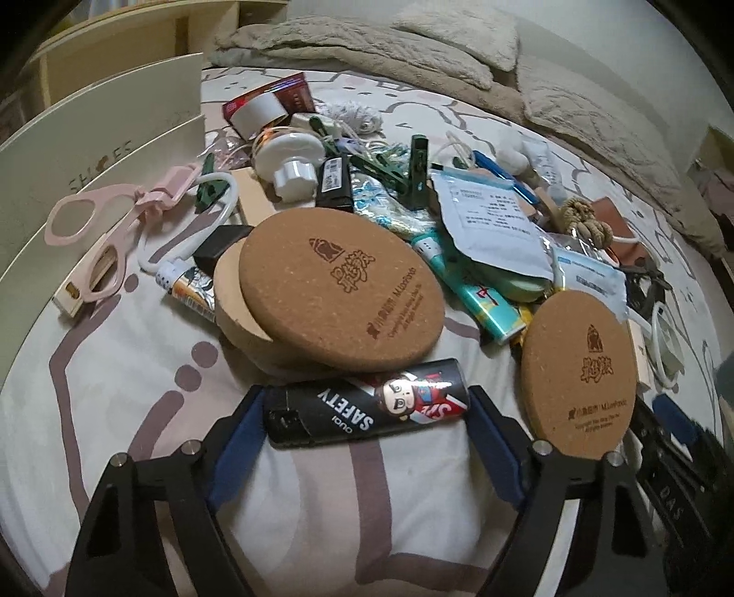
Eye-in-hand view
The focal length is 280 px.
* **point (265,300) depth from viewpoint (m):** 0.09
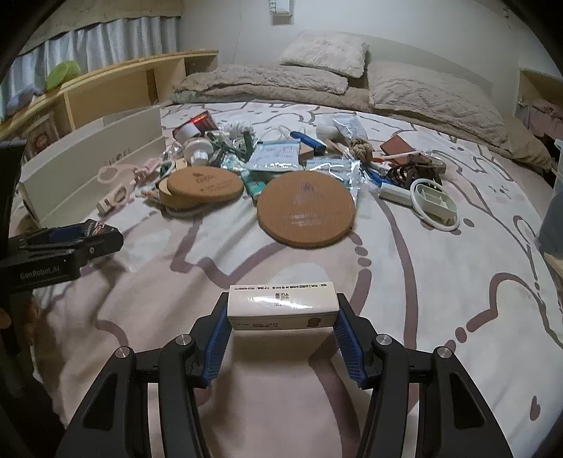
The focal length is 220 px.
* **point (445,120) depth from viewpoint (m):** 0.57
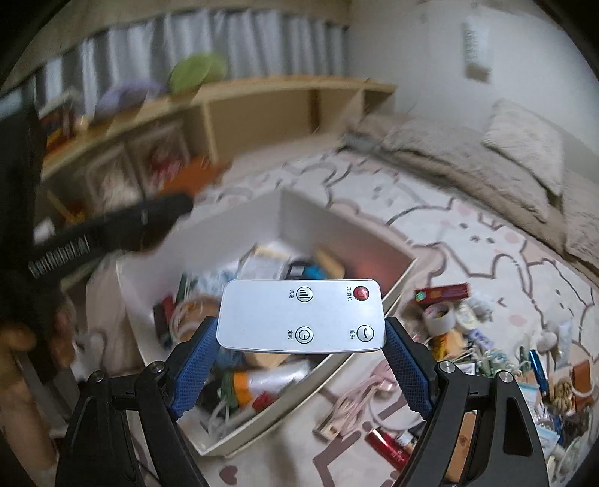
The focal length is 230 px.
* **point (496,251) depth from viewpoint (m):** 0.42
